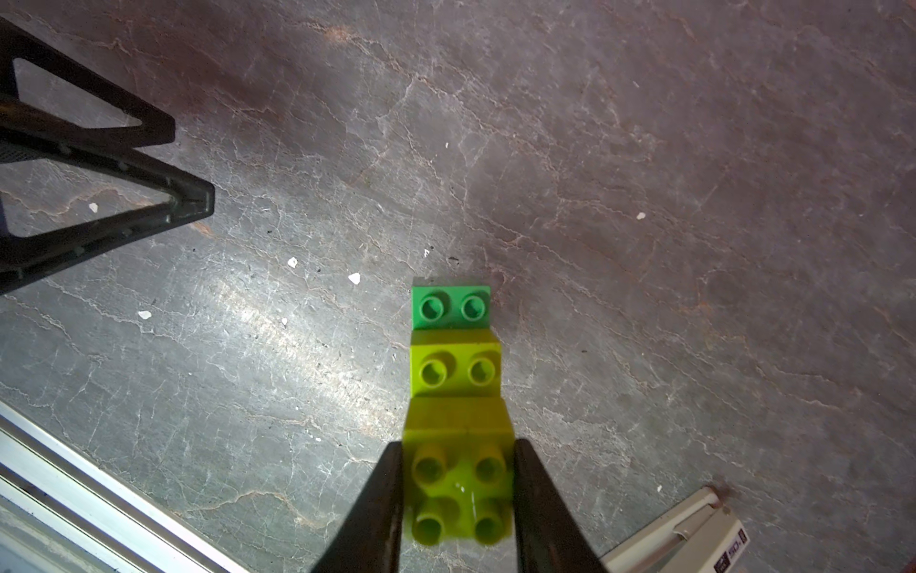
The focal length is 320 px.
Q1. how do i move the hand so it points straight at the lime-green square lego brick @ x=456, y=359, left/right and up/down
A1. Right: 0 millimetres, then up: 20 millimetres.

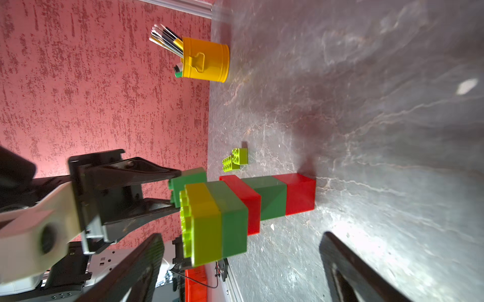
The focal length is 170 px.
Q2. how do i move the hand so it points straight at the yellow bucket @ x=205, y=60, left/right and up/down
A2. Left: 87 millimetres, then up: 80 millimetres.

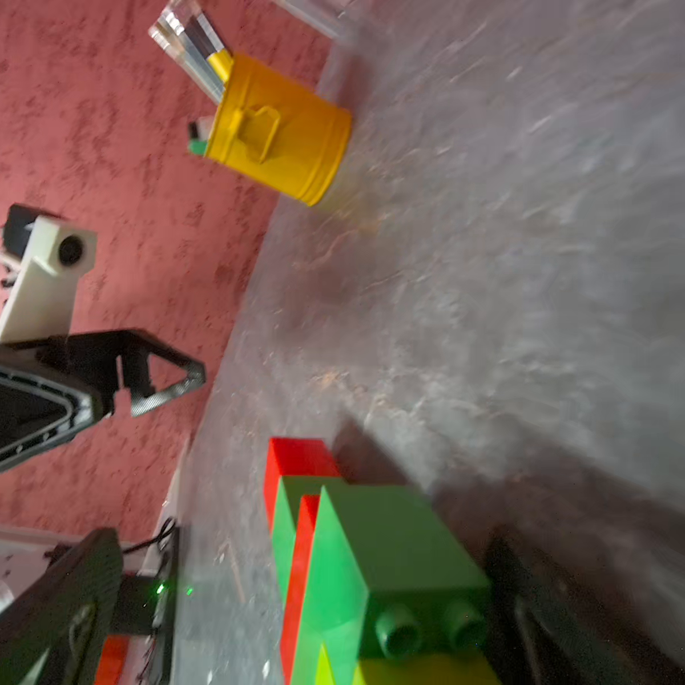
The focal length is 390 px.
Q3. how do i move the hand so it points straight at the square lime lego brick @ x=419, y=609, left/right and up/down
A3. Right: 26 millimetres, then down: 1 millimetre.

